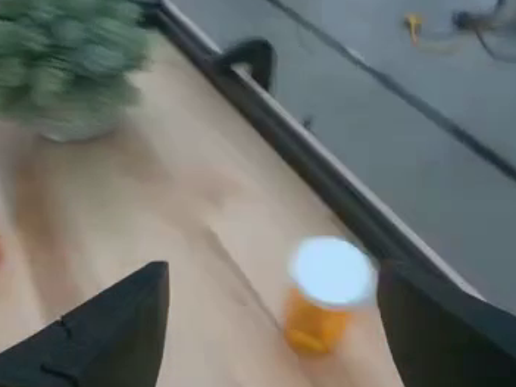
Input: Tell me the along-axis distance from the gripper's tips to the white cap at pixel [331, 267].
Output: 13.9 centimetres
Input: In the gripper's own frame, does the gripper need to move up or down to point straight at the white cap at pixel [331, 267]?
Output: down
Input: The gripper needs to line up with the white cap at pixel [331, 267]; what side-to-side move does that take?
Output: 4.5 centimetres right
